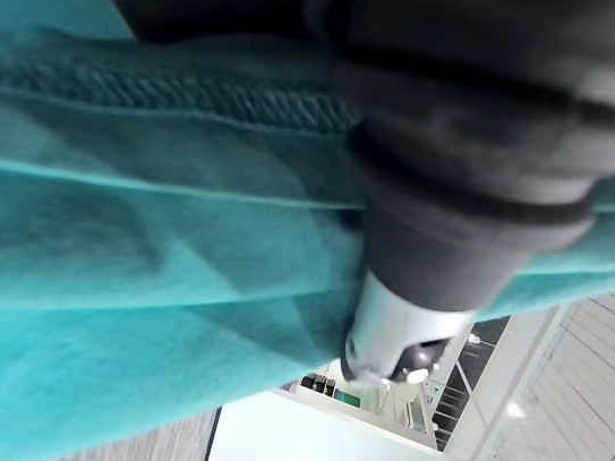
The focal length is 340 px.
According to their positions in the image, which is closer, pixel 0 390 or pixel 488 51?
pixel 488 51

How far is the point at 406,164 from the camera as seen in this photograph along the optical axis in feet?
0.23

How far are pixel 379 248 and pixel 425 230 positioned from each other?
0.051 feet

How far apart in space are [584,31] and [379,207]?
4.8 cm

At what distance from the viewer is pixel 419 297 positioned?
0.09 metres

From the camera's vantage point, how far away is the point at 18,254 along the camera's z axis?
0.337 ft

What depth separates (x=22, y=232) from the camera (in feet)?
0.34

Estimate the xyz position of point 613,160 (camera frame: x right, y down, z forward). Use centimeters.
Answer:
(6.5, -1.5, 7.1)

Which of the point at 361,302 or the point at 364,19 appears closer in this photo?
the point at 364,19

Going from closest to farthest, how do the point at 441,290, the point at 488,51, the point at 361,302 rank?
the point at 488,51, the point at 441,290, the point at 361,302

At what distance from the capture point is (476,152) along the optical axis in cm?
6.2

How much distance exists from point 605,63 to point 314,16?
0.184 ft

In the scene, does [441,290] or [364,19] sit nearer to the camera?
[364,19]

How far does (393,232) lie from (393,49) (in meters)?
0.04

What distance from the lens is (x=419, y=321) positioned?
0.09 meters

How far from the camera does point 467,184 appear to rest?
67 mm

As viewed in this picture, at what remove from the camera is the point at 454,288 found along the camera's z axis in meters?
0.08

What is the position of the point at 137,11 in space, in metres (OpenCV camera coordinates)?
(-0.043, -0.055, 0.092)

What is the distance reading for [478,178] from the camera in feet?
0.21

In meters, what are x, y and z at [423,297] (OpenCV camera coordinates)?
(0.031, 0.018, 0.089)

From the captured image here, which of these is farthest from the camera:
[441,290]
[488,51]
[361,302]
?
[361,302]

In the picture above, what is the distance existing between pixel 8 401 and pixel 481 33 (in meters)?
0.19

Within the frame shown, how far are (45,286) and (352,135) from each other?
102 millimetres
